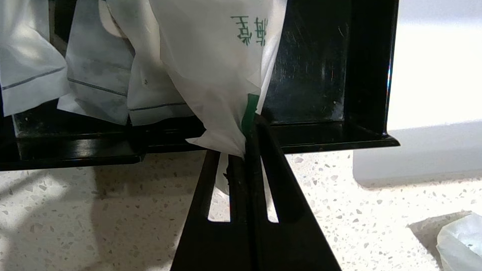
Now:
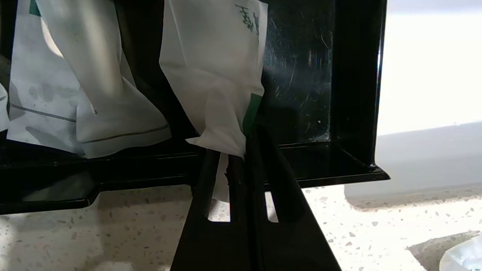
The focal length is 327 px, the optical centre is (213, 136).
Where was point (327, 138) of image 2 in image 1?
[341, 118]
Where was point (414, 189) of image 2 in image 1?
[413, 174]
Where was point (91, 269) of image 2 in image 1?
[119, 239]
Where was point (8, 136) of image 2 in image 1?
[58, 106]
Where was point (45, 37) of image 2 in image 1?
[101, 17]
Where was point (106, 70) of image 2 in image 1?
[157, 45]
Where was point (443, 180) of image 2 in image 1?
[439, 167]
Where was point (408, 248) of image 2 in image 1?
[409, 226]
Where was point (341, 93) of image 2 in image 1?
[355, 76]
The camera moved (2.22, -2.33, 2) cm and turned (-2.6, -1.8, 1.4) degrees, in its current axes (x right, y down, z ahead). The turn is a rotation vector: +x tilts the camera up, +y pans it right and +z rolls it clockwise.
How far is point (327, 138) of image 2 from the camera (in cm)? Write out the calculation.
Match in image 1: (341, 118)
Lens distortion: small
With the camera's turn undone = (341, 118) rotated by (2.6, 1.8, -1.4) degrees = (353, 99)
Parallax in y = 99 - 138 = -39 px
Pixels from centre = 99 - 136 = -37 px
Depth = (focal length * move down - pixels from centre * move ahead) / parallax = (327 * (-2.33) - (-37) * 2) / (-39) = (-761.91 - (-74)) / (-39) = -687.91 / (-39) = 17.6 cm
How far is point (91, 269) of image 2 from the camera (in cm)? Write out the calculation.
Match in image 1: (119, 239)
Lens distortion: small
With the camera's turn undone = (119, 239) rotated by (2.6, 1.8, -1.4) degrees = (133, 224)
Parallax in y = 224 - 269 = -45 px
Pixels from centre = 224 - 136 = 88 px
Depth = (focal length * move down - pixels from centre * move ahead) / parallax = (327 * (-2.33) - 88 * 2) / (-45) = (-761.91 - 176) / (-45) = -937.91 / (-45) = 20.8 cm
